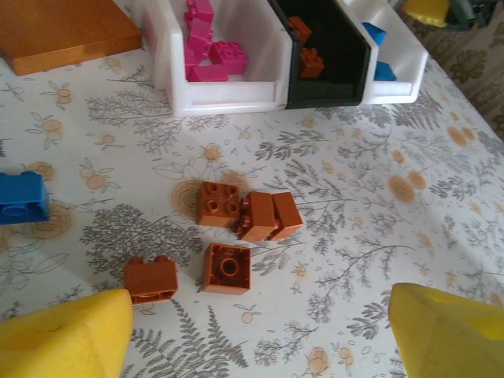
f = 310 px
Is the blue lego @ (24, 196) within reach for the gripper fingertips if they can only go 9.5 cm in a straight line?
no

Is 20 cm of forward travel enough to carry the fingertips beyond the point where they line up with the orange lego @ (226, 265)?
yes

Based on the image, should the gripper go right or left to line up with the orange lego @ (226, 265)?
left

